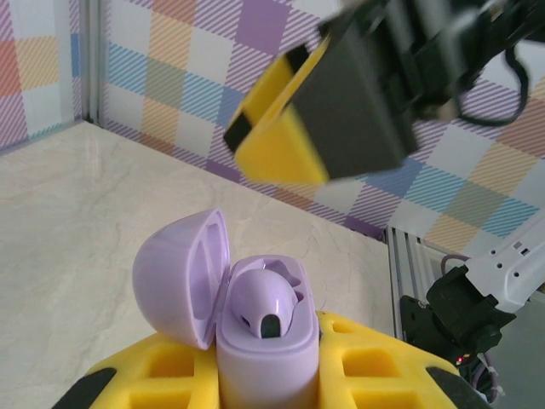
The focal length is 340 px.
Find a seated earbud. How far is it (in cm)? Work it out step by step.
Pixel: (264, 298)
Endpoints: (239, 277), (289, 327)
Apparent size = sqrt((289 - 239)^2 + (327 - 277)^2) = 71 px
Actual size ≈ 1.4 cm
Depth = focal length * actual size / apparent size = 340 * 1.4 / 71 = 6.7 cm
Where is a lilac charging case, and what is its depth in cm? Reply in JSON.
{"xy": [184, 277], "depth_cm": 5.9}
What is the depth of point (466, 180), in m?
0.67
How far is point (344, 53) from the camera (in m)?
0.12
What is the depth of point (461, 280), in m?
0.41
